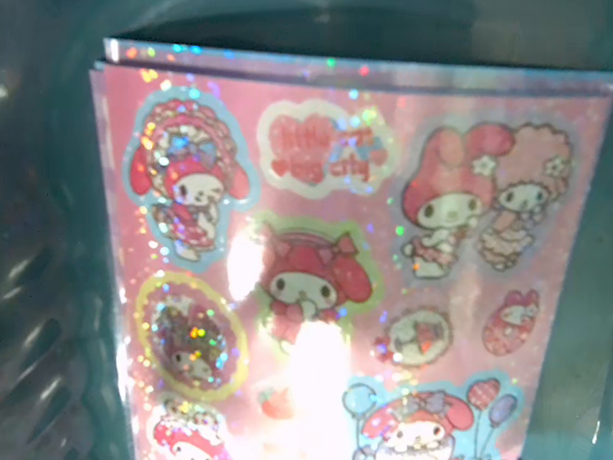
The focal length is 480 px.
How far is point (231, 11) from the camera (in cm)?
8.2
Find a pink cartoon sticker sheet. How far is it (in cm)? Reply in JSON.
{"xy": [344, 210], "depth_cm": 9.1}
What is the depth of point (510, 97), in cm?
8.4
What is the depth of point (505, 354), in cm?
10.3
